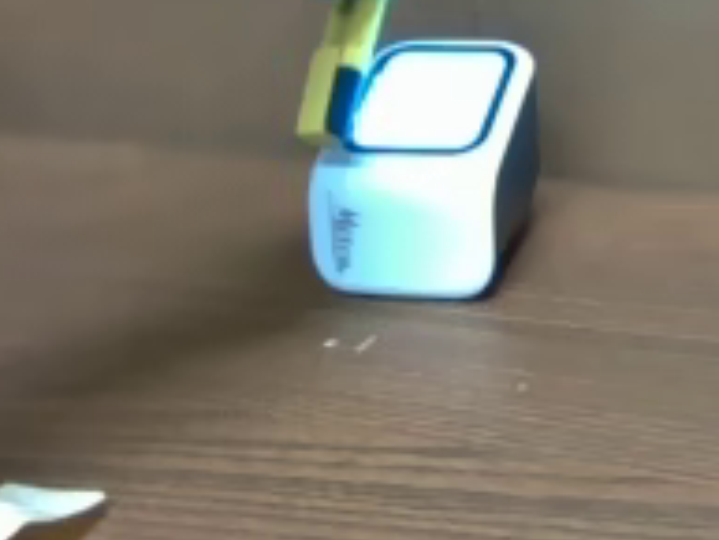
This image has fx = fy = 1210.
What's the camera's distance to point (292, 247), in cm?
~64.4 cm
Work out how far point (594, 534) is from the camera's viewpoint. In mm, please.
~398 mm
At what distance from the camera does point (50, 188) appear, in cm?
~77.4 cm
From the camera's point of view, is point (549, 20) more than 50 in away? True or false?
false
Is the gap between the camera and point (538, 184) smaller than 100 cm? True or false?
true
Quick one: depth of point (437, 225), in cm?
~55.0 cm
